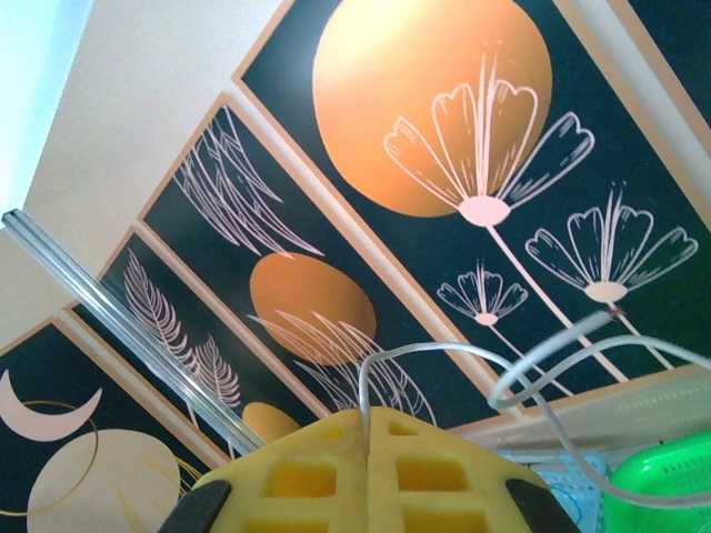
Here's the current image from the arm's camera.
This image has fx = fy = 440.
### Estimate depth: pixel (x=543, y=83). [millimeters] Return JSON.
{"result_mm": 423}

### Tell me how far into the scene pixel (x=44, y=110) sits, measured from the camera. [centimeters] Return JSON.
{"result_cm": 70.7}

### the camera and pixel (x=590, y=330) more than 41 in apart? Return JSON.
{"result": false}

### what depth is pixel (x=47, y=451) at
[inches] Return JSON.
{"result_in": 30.4}

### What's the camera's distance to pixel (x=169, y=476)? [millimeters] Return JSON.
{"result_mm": 885}

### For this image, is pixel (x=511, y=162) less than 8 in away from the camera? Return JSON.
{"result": false}

